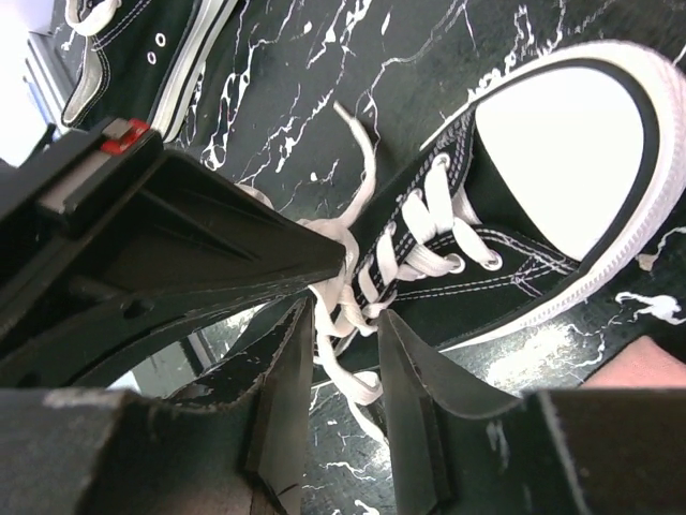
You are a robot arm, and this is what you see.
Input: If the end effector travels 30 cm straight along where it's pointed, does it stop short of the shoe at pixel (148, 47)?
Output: Nope
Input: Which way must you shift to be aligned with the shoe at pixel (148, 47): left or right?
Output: Left.
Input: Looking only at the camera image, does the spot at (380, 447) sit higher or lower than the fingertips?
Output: The spot at (380, 447) is lower in the camera image.
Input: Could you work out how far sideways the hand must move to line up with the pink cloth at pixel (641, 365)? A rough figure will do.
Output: Roughly 11 cm to the right for the pink cloth.
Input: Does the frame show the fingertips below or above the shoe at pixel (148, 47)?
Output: In the frame, the fingertips are below the shoe at pixel (148, 47).
